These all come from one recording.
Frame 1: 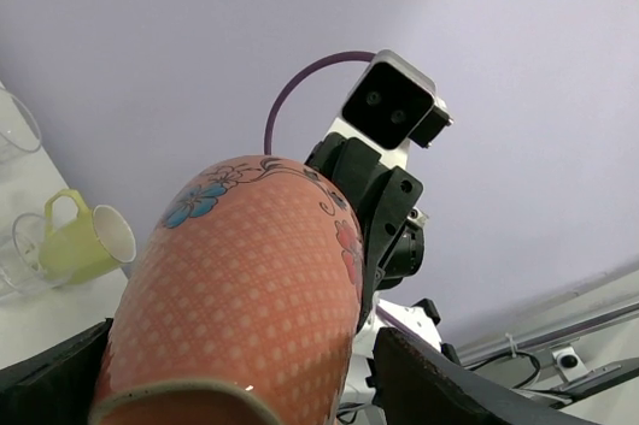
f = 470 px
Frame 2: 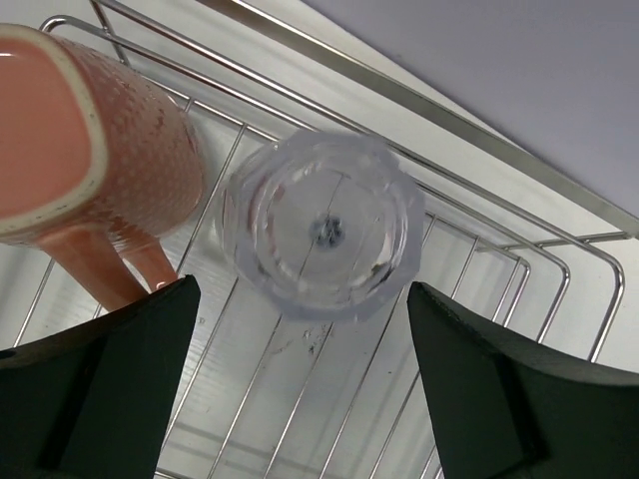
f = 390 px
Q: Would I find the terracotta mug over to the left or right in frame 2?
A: Left.
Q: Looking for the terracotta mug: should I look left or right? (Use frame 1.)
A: Left.
